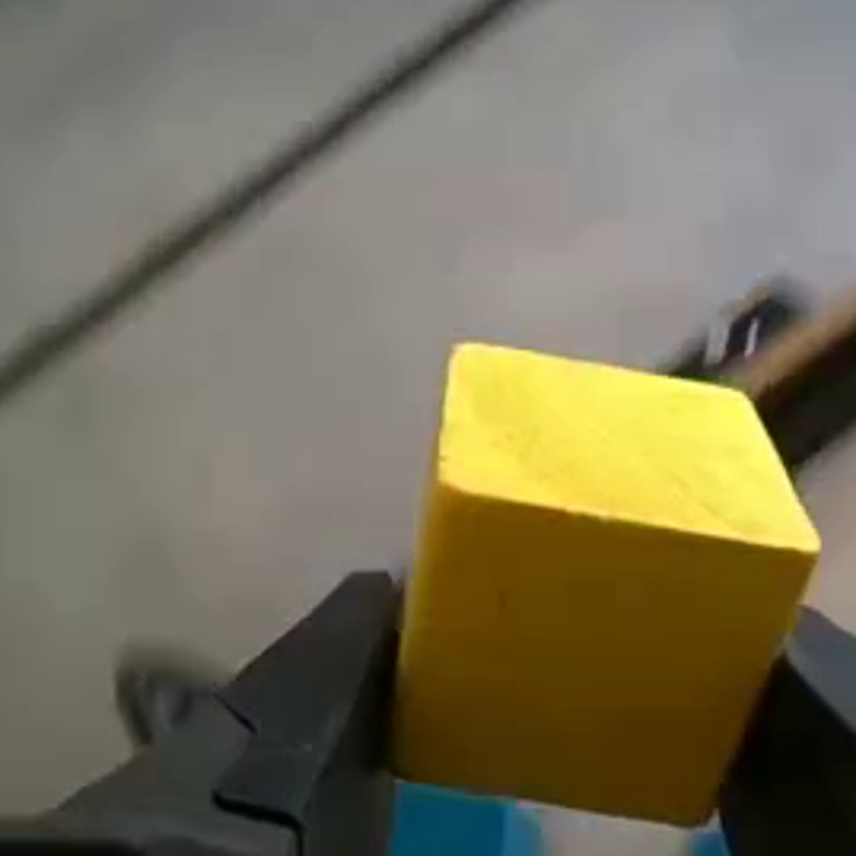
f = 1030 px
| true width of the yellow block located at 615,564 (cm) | 3.0 |
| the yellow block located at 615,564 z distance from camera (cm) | 7.9 |
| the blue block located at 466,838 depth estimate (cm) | 24.3 |
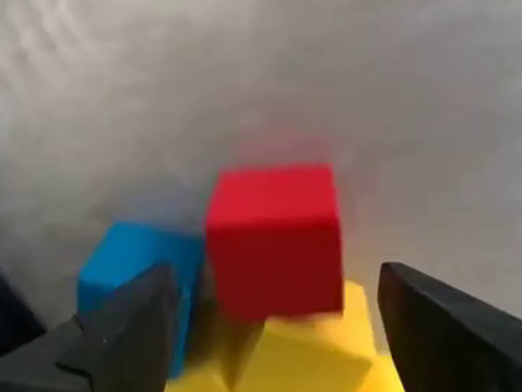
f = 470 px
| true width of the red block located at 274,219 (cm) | 3.1 |
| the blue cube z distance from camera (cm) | 13.7 |
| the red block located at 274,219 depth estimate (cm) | 10.6 |
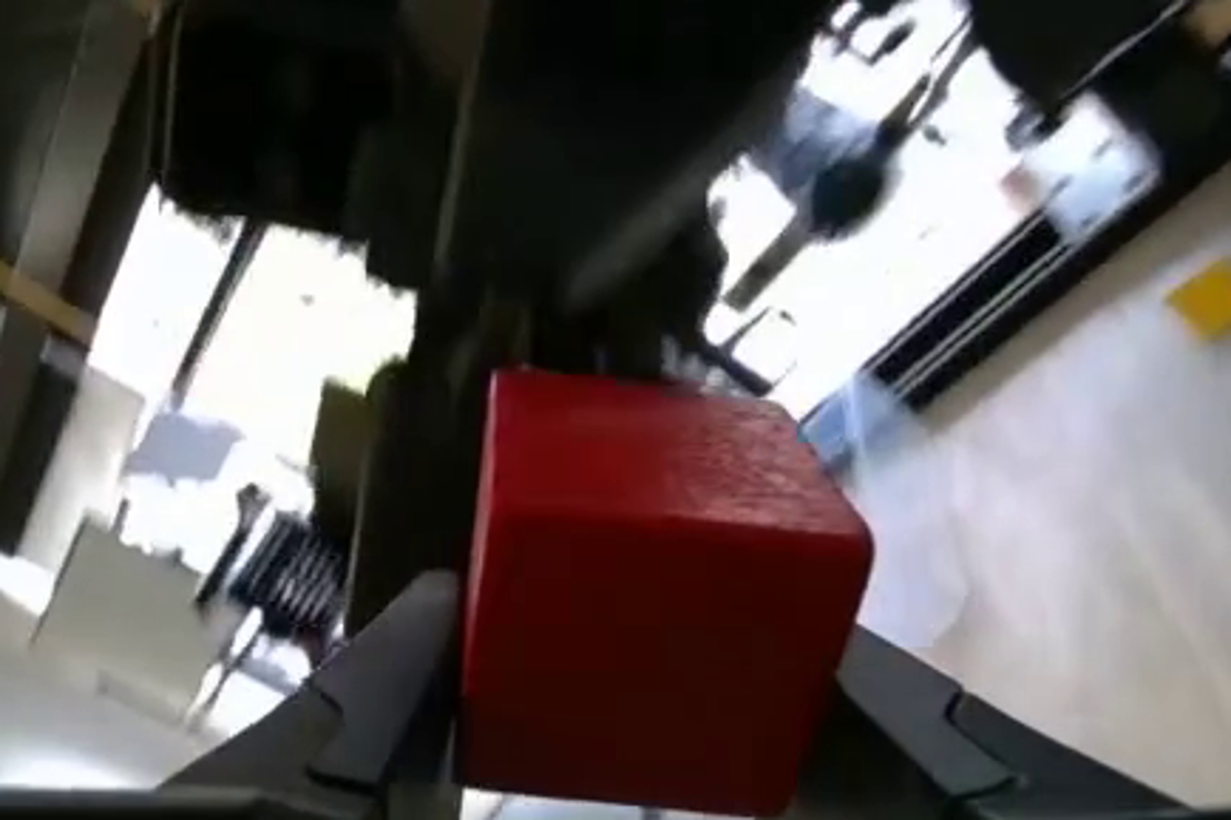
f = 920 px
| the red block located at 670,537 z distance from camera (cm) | 6.5 |
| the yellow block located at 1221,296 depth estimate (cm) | 43.9 |
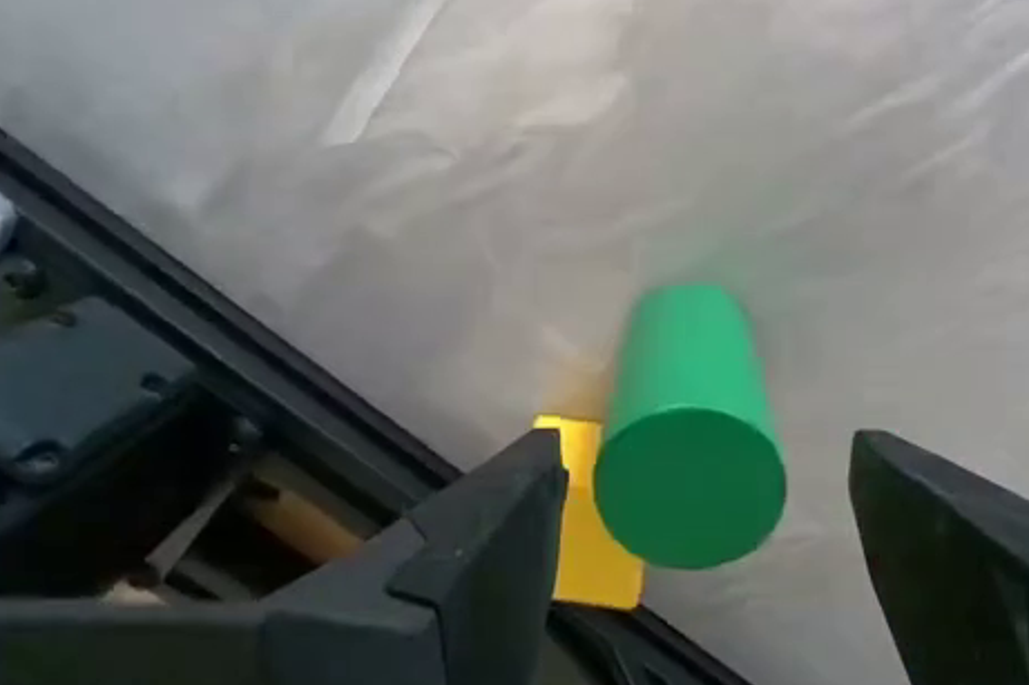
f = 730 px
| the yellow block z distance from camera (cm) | 16.1 |
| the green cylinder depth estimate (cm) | 11.5 |
